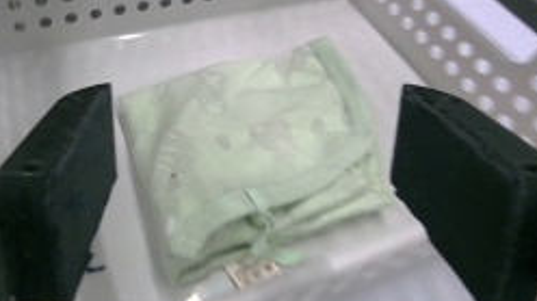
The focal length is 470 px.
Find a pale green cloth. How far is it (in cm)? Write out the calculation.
Position in the image: (250, 137)
Edges: (229, 63), (288, 260)
Apparent size = sqrt((288 - 229)^2 + (260 - 63)^2) = 206 px
True size: about 11.2 cm
Distance from the camera = focal length * true size / apparent size = 470 * 11.2 / 206 = 25.6 cm
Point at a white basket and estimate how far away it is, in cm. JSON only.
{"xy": [57, 3], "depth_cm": 27.0}
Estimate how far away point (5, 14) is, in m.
0.26
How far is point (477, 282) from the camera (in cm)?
7.5
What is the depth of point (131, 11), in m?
0.29
